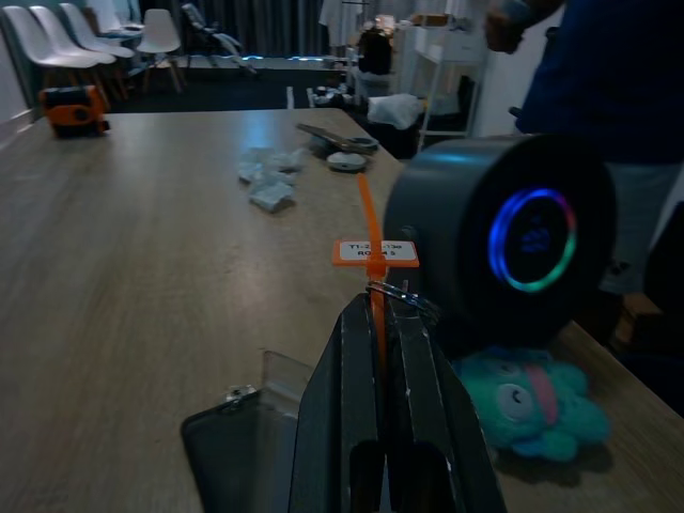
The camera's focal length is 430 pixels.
(1) Find the depth of the surface at (292, 494). Answer in m. Roughly is fine.
Solution: 0.06
(2) Find the depth of the surface at (89, 305). Answer in m. Roughly is fine.
Solution: 0.39
(3) Find the depth of the surface at (244, 226). Answer in m. Roughly is fine.
Solution: 0.52
